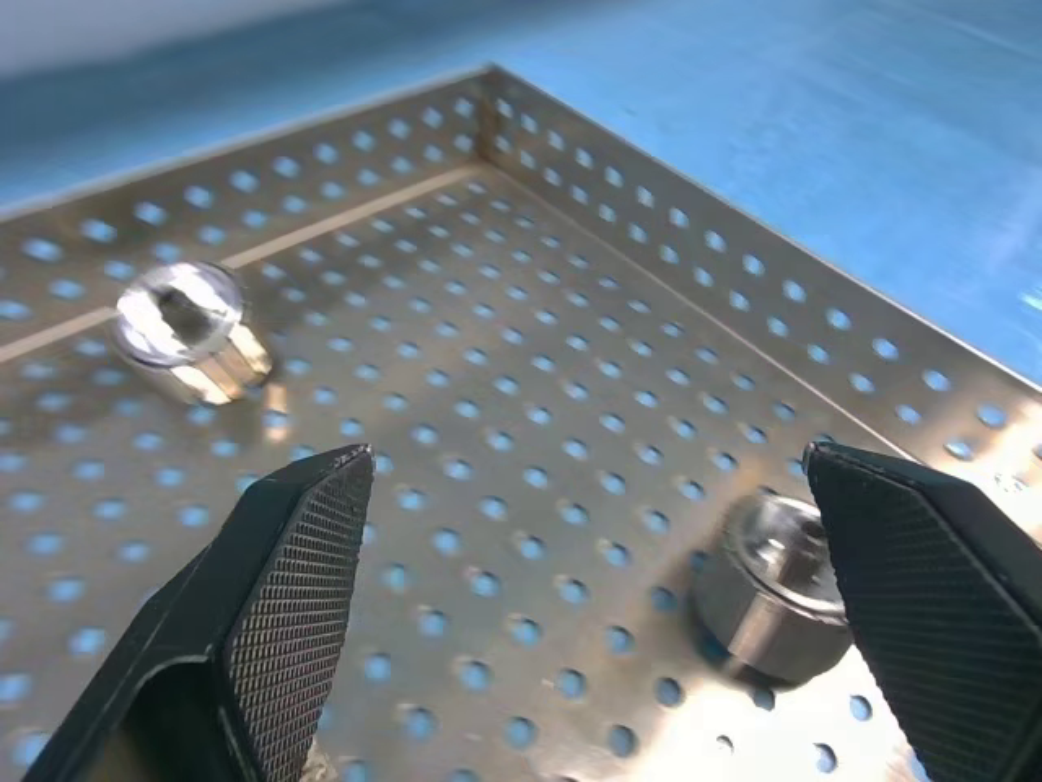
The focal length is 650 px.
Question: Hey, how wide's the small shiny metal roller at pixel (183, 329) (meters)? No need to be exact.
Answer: 0.04

